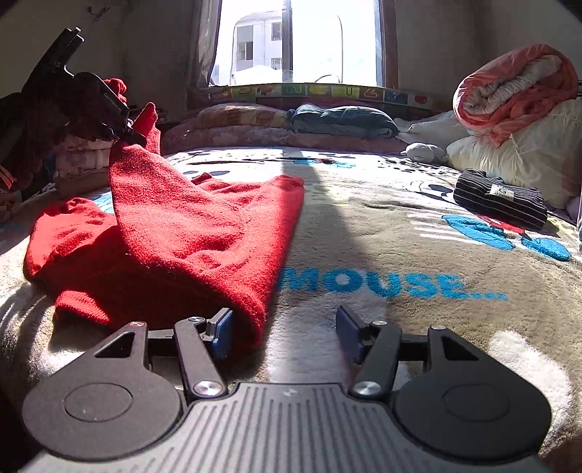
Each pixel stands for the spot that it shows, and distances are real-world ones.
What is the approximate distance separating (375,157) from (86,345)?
107.7 centimetres

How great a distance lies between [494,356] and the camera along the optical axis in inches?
4.56

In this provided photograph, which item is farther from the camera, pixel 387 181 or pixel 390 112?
pixel 390 112

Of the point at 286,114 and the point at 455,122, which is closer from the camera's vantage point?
the point at 455,122

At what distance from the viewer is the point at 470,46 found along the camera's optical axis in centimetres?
119.7

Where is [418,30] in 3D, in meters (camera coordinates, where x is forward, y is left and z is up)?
(1.264, -0.907, 1.492)

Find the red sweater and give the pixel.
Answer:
(189, 237)

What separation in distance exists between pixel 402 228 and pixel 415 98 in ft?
5.493

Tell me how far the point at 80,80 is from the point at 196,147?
133.2cm

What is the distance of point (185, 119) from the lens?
1.814m

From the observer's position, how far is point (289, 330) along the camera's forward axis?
152 millimetres

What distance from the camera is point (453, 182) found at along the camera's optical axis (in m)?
0.581

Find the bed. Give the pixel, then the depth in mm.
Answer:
(400, 226), 298 mm

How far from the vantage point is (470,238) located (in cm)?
26.8

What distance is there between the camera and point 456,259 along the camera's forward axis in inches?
8.68

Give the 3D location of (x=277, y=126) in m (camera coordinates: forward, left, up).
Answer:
(1.373, 0.051, 0.646)

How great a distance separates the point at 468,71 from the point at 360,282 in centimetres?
206.9

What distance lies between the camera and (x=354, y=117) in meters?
1.257

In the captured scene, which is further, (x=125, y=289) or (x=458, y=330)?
(x=125, y=289)
